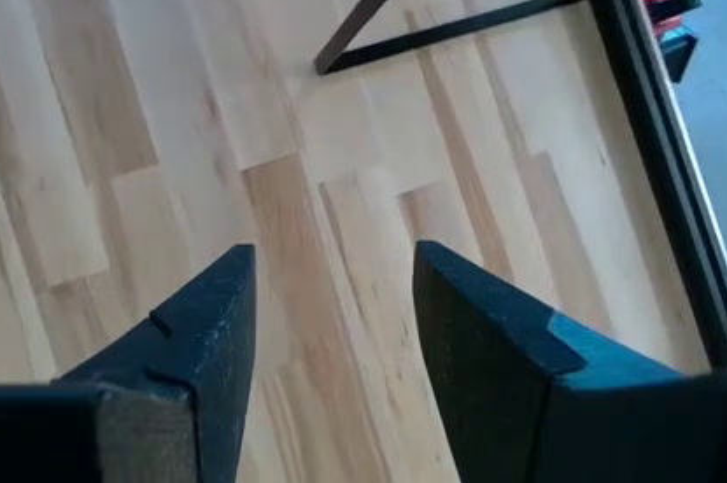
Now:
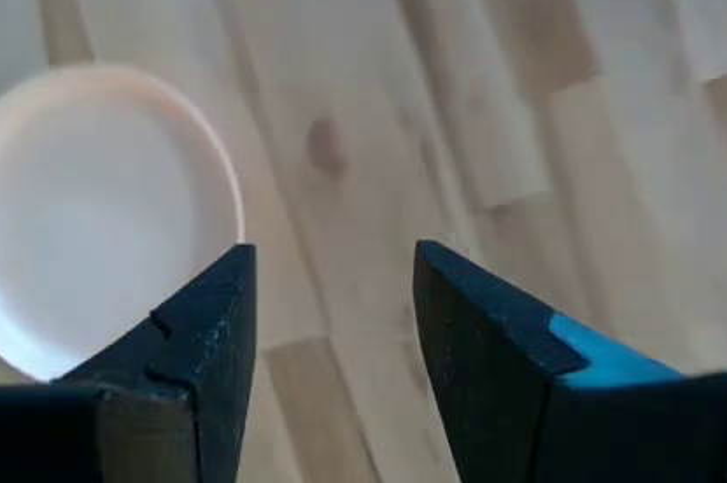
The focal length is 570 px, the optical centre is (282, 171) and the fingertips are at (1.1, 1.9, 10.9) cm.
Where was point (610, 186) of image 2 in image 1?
[163, 262]
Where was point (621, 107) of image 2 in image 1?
[173, 192]
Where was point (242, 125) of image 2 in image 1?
out of view
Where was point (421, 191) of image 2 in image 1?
out of view
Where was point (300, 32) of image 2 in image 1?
out of view
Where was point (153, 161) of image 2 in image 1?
out of view
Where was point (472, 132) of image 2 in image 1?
[38, 213]
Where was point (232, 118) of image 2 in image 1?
out of view
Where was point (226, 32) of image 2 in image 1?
out of view
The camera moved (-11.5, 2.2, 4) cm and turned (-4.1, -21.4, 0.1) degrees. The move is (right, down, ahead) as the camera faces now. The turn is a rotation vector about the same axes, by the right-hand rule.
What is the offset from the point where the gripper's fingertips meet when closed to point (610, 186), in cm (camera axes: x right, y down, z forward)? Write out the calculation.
Same point in image 1: (163, 262)
Lens distortion: small
Without the rotation = (163, 262) rotated by (4.1, 21.4, -0.1) degrees = (379, 220)
Parallax in x = 379 - 610 = -231 px
Pixels from centre = 379 - 282 = 97 px
Depth = (focal length * move right - pixels from centre * move ahead) / parallax = (570 * (-11.5) - 97 * 4) / (-231) = (-6555 - 388) / (-231) = -6943 / (-231) = 30.1 cm
Right of the camera: about 17.5 cm
Down from the camera: about 0.8 cm
Offset = (right, down, depth) - fingertips = (17.5, 0.8, 30.1) - (1.1, 1.9, 10.9) = (16.4, -1.1, 19.2) cm
Between the fingers? no
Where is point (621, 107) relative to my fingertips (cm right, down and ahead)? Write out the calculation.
Same point in image 1: (173, 192)
Lens distortion: small
Without the rotation = (173, 192) rotated by (4.1, 21.4, -0.1) degrees = (389, 151)
Parallax in x = 389 - 621 = -232 px
Pixels from centre = 389 - 282 = 107 px
Depth = (focal length * move right - pixels from centre * move ahead) / parallax = (570 * (-11.5) - 107 * 4) / (-232) = (-6555 - 428) / (-232) = -6983 / (-232) = 30.1 cm
Right of the camera = (x - centre x) * depth / focal length = (621 - 282) * 30.1 / 570 = 17.9 cm
Down from the camera = (y - centre y) * depth / focal length = (107 - 171) * 30.1 / 570 = -3.4 cm
Offset = (right, down, depth) - fingertips = (17.9, -3.4, 30.1) - (1.1, 1.9, 10.9) = (16.8, -5.3, 19.2) cm
Between the fingers? no
